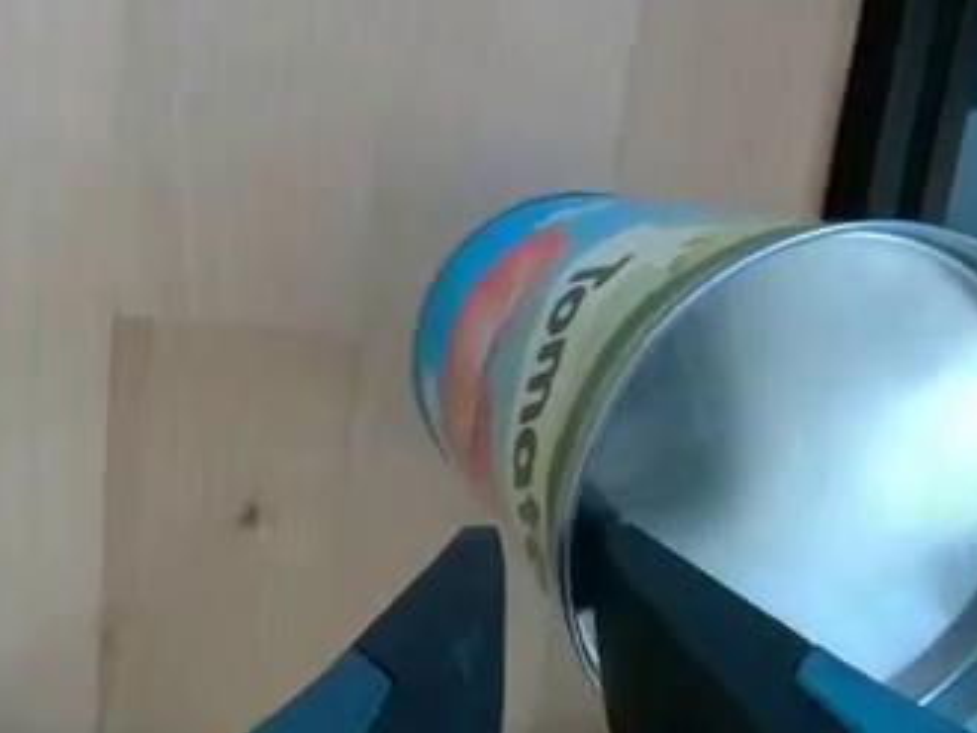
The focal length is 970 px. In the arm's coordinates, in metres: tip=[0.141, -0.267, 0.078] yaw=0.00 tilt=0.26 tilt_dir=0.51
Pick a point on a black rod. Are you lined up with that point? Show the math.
Black rod: pixel (939, 34)
Spot straight below the gripper: (403, 403)
Error right in the image ≈ 0.104 m
Error up in the image ≈ 0.070 m
Image right, in the arm's axes = (cos(yaw), sin(yaw)) = (cos(0.00), sin(0.00)) = (1.000, 0.000)
Image up, in the arm's axes = (-sin(yaw), cos(yaw)) = (0.000, 1.000)
Move = error right * image right + error up * image up = 0.104 * (1.000, 0.000) + 0.070 * (0.000, 1.000) = (0.104, 0.070) m
Goal = tip + move = (0.141, -0.267) + (0.104, 0.070) = (0.245, -0.197) m
Length of the move = sqrt(0.104^2 + 0.070^2) = 0.125 m
Lined up (within 0.02 m)? 0.125 >= 0.02, so no
